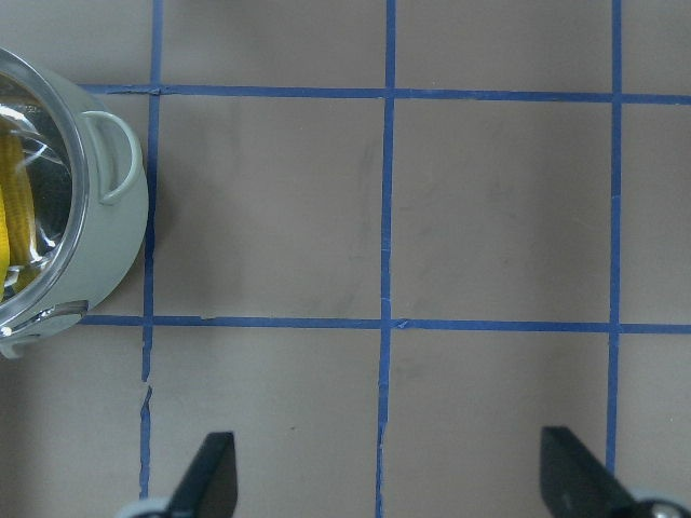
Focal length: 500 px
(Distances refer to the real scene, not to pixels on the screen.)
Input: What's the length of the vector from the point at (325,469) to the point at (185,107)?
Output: Approx. 40.4 cm.
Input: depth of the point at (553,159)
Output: Approx. 51.9 cm.
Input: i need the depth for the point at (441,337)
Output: Approx. 52.1 cm.
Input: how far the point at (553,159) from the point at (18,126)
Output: Approx. 52.4 cm.
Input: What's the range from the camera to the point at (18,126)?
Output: Approx. 46.7 cm.
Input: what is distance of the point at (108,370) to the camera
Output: Approx. 52.0 cm.
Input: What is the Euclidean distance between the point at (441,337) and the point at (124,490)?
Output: Approx. 36.7 cm.
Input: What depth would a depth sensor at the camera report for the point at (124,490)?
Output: Approx. 52.1 cm.
